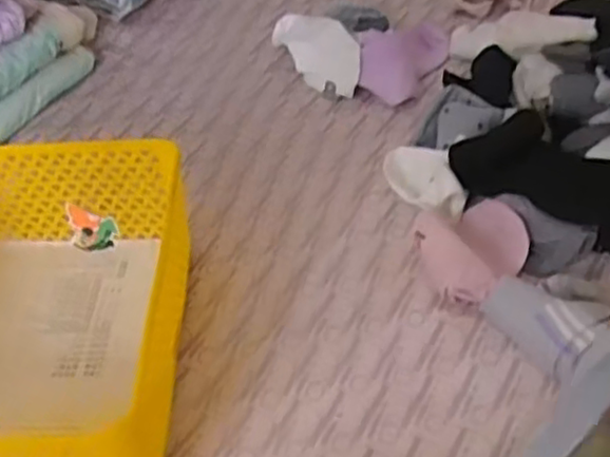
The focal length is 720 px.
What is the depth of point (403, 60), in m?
0.757
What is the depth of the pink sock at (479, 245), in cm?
61.0
